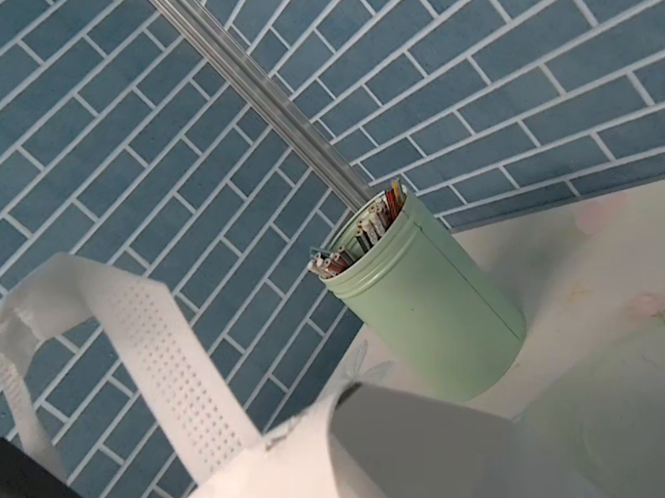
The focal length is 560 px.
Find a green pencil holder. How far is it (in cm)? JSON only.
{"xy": [419, 290], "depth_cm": 46.2}
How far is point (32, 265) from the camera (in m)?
0.668
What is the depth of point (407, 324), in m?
0.477
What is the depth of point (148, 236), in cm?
73.6
